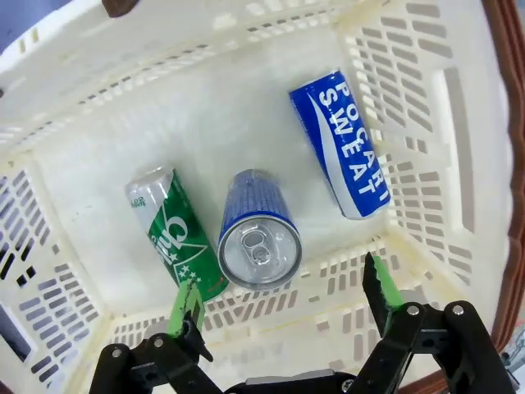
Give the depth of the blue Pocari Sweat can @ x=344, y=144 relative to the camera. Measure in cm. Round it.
24
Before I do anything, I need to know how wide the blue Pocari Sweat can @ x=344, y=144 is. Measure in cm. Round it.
5
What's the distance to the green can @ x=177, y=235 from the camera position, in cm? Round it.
26
